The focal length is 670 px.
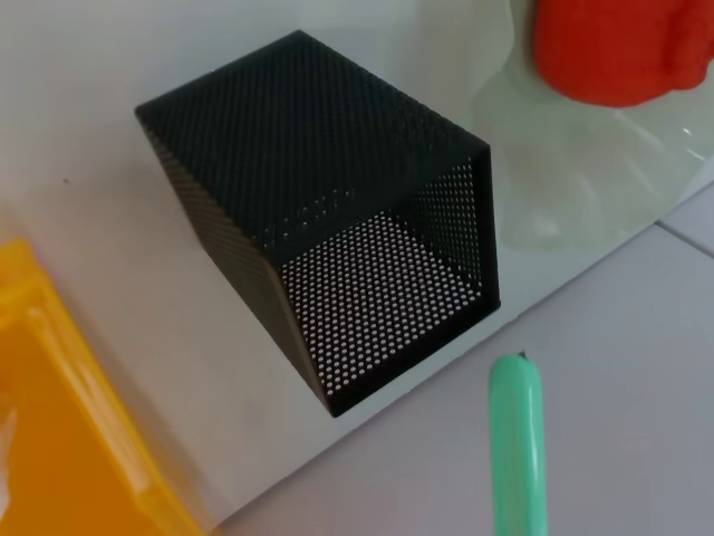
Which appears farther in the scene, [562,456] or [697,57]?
[562,456]

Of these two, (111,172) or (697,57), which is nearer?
(111,172)

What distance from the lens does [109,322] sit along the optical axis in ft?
0.93

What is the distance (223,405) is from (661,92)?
0.26 metres

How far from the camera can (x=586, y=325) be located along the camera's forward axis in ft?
1.47

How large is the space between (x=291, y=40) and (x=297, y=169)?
0.258ft

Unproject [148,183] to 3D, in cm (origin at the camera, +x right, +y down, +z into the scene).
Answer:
(-8.2, -3.3, 25.9)

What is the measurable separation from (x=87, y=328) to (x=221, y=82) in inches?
4.57

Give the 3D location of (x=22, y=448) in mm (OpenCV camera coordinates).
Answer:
(-138, 72, 276)

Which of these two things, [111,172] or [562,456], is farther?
[562,456]

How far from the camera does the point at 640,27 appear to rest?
285mm

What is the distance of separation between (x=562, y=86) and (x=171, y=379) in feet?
0.75

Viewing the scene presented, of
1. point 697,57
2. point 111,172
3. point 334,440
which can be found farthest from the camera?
point 334,440

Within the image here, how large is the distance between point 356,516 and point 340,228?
0.26 m

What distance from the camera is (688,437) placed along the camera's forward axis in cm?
37.8

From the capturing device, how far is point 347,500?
1.310ft

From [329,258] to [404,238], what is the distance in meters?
0.03

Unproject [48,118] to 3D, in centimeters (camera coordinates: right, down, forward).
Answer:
(-10.5, -5.0, 22.7)

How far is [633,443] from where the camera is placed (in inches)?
15.06

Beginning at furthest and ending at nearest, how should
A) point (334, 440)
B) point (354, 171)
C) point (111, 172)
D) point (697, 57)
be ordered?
point (334, 440), point (697, 57), point (111, 172), point (354, 171)

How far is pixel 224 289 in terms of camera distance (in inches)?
12.09

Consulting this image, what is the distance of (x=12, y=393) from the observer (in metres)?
0.26

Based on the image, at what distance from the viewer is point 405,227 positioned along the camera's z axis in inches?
10.33
